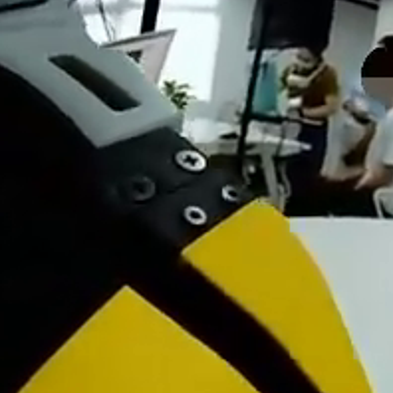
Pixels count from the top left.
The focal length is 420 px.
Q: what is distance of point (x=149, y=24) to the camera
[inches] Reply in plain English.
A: Along the camera's viewing axis, point (x=149, y=24) is 34.9 in out.
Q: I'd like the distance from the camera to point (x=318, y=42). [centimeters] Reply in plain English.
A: The estimated depth of point (x=318, y=42) from the camera is 171.1 cm.
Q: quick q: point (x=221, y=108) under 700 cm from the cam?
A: yes
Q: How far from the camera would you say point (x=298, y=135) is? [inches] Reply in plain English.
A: The range from the camera to point (x=298, y=135) is 93.1 in.
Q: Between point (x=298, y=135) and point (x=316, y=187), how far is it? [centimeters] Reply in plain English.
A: The distance separating point (x=316, y=187) and point (x=298, y=135) is roughly 32.4 cm.
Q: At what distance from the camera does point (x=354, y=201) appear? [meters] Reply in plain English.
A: Point (x=354, y=201) sits 2.059 m from the camera.
